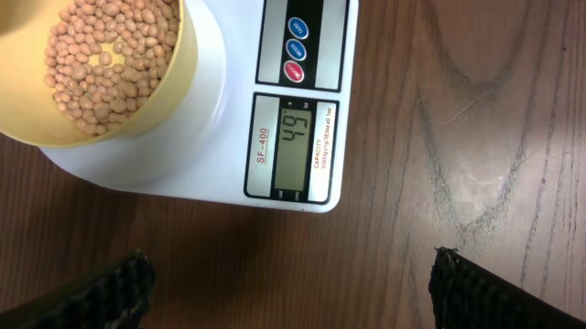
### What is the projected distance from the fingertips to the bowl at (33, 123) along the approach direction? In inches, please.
3.2 in

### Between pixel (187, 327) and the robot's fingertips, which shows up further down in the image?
pixel (187, 327)

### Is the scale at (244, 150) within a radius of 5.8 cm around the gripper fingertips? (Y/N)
N

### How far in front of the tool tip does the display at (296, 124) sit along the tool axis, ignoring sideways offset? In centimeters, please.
11.7 cm

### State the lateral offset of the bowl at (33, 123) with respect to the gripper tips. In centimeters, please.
14.1 cm left

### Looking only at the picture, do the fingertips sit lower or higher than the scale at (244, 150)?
lower

